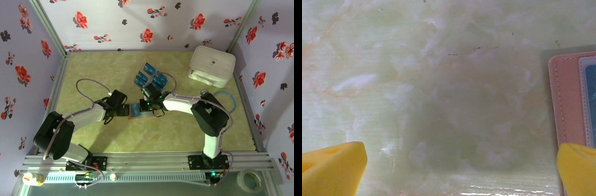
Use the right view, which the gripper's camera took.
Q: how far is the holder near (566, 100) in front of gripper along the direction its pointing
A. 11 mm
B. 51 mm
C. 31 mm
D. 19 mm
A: C.
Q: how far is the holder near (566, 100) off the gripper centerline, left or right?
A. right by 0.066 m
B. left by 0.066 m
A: A.
